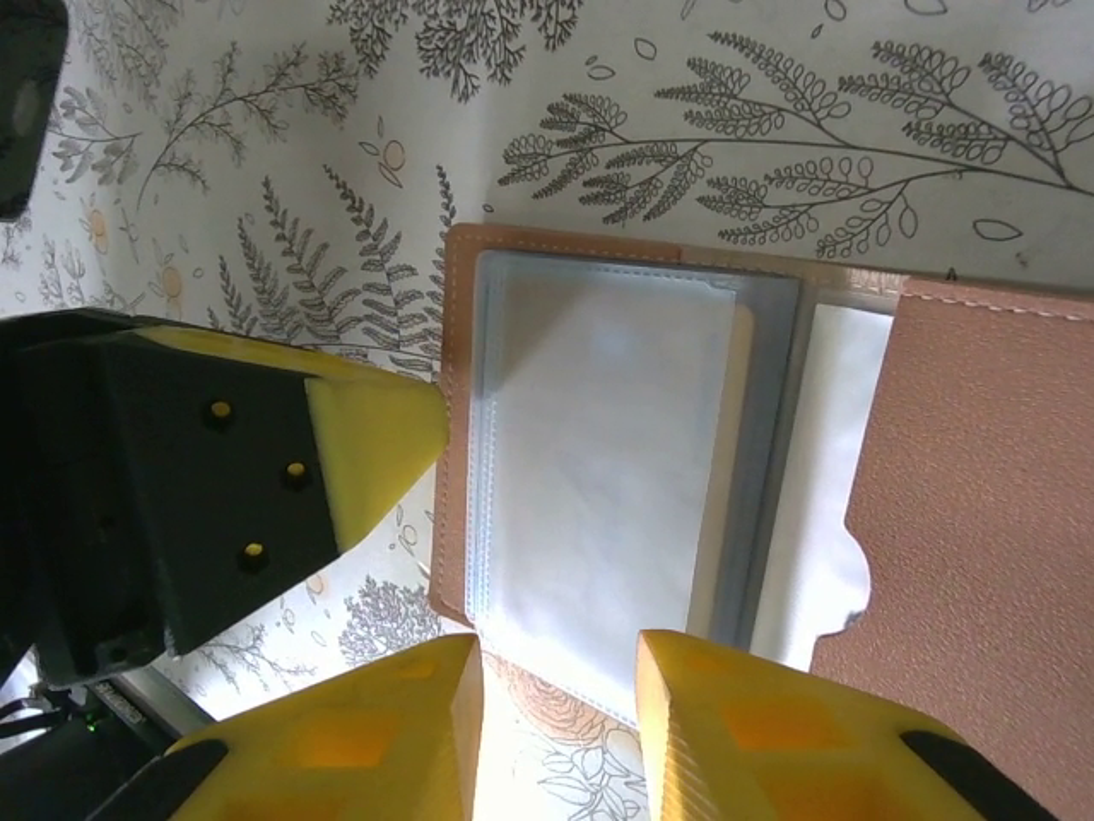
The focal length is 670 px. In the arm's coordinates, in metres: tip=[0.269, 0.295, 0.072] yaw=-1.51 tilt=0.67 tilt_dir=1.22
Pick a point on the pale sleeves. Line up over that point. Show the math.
Pale sleeves: pixel (599, 462)
Spot straight below the gripper: (700, 551)
Error right in the image ≈ -0.024 m
Error up in the image ≈ 0.014 m
Image right, in the arm's axes = (cos(yaw), sin(yaw)) = (cos(-1.51), sin(-1.51)) = (0.061, -0.998)
Image up, in the arm's axes = (-sin(yaw), cos(yaw)) = (0.998, 0.061)
Move = error right × image right + error up × image up = -0.024 × (0.061, -0.998) + 0.014 × (0.998, 0.061) = (0.013, 0.025) m
Goal = tip + move = (0.269, 0.295) + (0.013, 0.025) = (0.282, 0.320) m
Distance to move = √(0.013² + 0.025²) = 0.028 m
Lined up already (within 0.02 m)? 0.028 ≥ 0.02, so no
